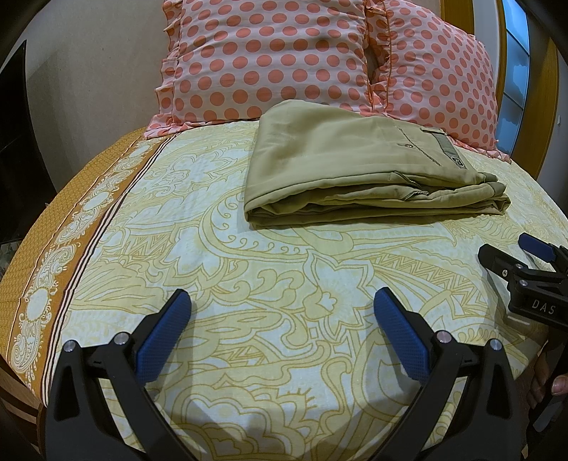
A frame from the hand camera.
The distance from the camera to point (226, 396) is 7.6 centimeters.
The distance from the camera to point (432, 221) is 16.4 centimeters.
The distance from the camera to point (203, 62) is 30.7 centimeters.
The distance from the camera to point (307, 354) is 9.4 centimeters.
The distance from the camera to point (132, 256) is 13.5 centimeters.
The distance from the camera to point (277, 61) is 32.1 centimeters.
